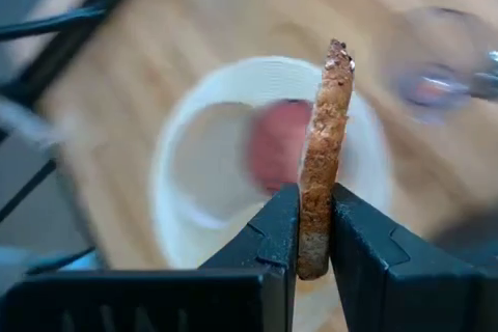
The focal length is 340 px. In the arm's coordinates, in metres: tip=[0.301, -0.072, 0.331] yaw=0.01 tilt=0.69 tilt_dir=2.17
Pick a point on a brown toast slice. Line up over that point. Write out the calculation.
Brown toast slice: at (322, 135)
Going straight down, the gripper lands at: (319, 202)
Error right in the image ≈ 0.005 m
Error up in the image ≈ 0.019 m
Image right, in the arm's axes = (cos(yaw), sin(yaw)) = (cos(0.01), sin(0.01)) = (1.000, 0.010)
Image up, in the arm's axes = (-sin(yaw), cos(yaw)) = (-0.010, 1.000)
Move = error right × image right + error up × image up = 0.005 × (1.000, 0.010) + 0.019 × (-0.010, 1.000) = (0.005, 0.019) m
New position = tip + move = (0.301, -0.072) + (0.005, 0.019) = (0.306, -0.053) m
Distance to move = √(0.005² + 0.019²) = 0.01965 m
Lined up before moving (within 0.02 m)? 0.01965 < 0.02, so yes
